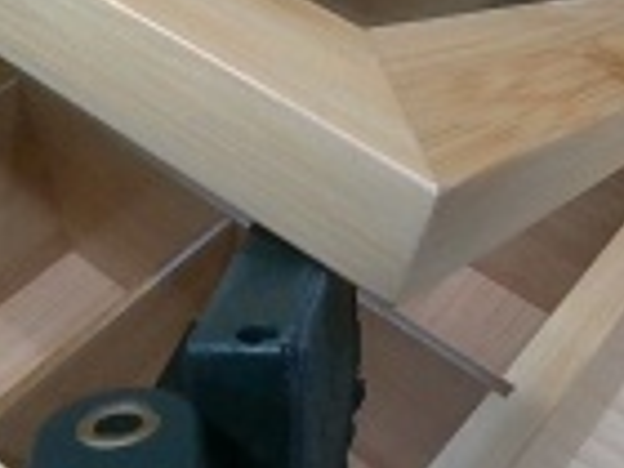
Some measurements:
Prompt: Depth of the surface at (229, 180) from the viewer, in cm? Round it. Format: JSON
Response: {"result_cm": 10}

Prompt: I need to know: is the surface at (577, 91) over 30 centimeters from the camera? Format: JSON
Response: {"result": false}

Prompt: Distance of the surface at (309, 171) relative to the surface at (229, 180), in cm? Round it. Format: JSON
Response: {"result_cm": 1}

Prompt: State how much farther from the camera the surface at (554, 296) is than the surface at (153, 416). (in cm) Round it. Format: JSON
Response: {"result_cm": 20}

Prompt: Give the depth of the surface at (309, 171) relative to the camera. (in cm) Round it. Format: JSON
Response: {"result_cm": 9}

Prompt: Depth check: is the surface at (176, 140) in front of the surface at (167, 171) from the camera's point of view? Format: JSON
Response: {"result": true}

